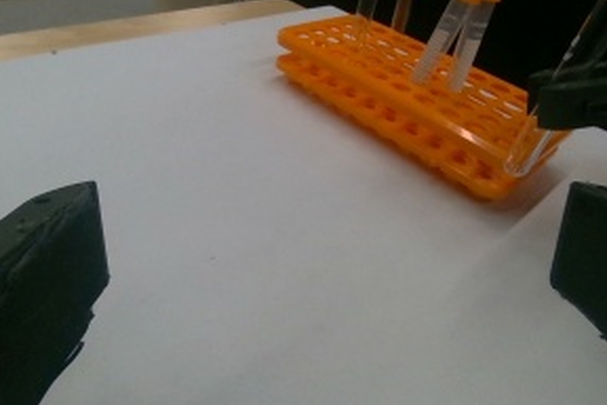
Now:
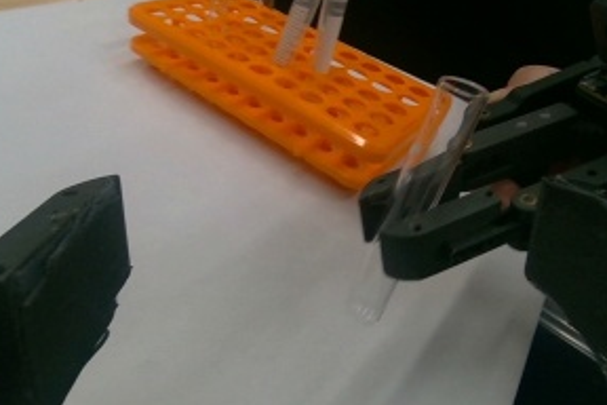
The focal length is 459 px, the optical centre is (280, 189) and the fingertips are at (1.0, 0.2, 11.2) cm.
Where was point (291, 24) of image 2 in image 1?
[433, 46]
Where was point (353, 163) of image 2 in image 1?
[487, 174]
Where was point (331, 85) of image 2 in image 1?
[465, 103]
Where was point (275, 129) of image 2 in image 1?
[411, 141]
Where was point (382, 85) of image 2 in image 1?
[513, 104]
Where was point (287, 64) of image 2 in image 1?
[424, 82]
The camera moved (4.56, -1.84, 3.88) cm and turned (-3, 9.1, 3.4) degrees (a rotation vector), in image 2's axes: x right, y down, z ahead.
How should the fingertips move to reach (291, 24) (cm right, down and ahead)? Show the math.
In image 1: (433, 46)
Lens distortion: small
Without the rotation = (433, 46) rotated by (3, -9.1, -3.4) degrees = (348, 19)
Parallax in x = 348 − 291 = 57 px
Pixels from centre = 348 − 280 = 68 px
Depth = (focal length × move right − pixels from centre × move ahead) / parallax = (459 × 4.56 − 68 × 3.88) / 57 = (2093.04 − 263.84) / 57 = 1829.2 / 57 = 32.1 cm
Right of the camera = (x − centre x) × depth / focal length = (291 − 280) × 32.1 / 459 = 0.8 cm
Down from the camera = (y − centre y) × depth / focal length = (24 − 189) × 32.1 / 459 = -11.5 cm
Offset = (right, down, depth) − fingertips = (0.8, -11.5, 32.1) − (1.0, 0.2, 11.2) = (-0.2, -11.7, 20.9) cm
Would closing now pinch that exact spot? no
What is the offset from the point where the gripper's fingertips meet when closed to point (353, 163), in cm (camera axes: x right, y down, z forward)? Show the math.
In image 1: (487, 174)
Lens distortion: small
Without the rotation = (487, 174) rotated by (3, -9.1, -3.4) degrees = (403, 142)
Parallax in x = 403 − 353 = 50 px
Pixels from centre = 403 − 280 = 123 px
Depth = (focal length × move right − pixels from centre × move ahead) / parallax = (459 × 4.56 − 123 × 3.88) / 50 = (2093.04 − 477.24) / 50 = 1615.8 / 50 = 32.3 cm
Right of the camera = (x − centre x) × depth / focal length = (353 − 280) × 32.3 / 459 = 5.1 cm
Down from the camera = (y − centre y) × depth / focal length = (163 − 189) × 32.3 / 459 = -1.8 cm
Offset = (right, down, depth) − fingertips = (5.1, -1.8, 32.3) − (1.0, 0.2, 11.2) = (4.1, -2.0, 21.1) cm
Would closing now pinch that exact spot? no
